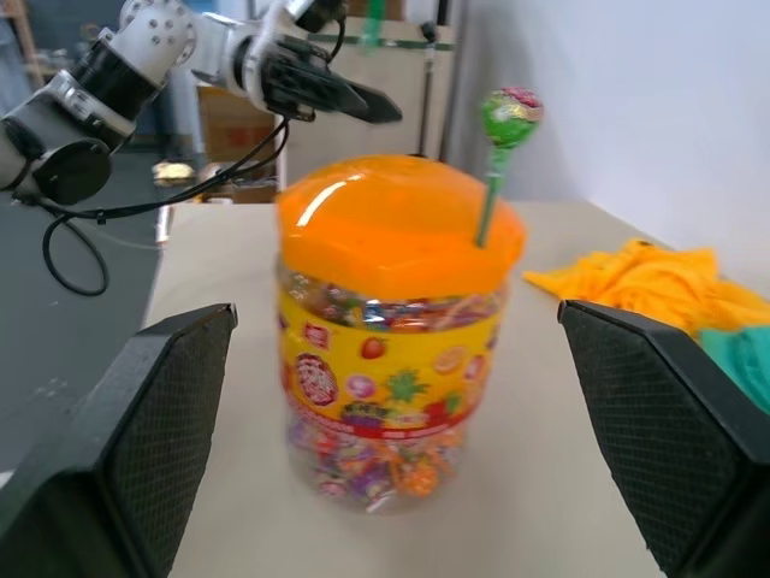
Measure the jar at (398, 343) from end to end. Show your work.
Actual size: about 22.9 cm
Endpoints: (396, 509), (402, 157)
Size in pixels = sqrt((402 - 396)^2 + (509 - 157)^2) = 352 px
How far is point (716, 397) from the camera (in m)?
0.062
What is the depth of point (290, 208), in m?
0.256
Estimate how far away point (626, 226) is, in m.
0.841
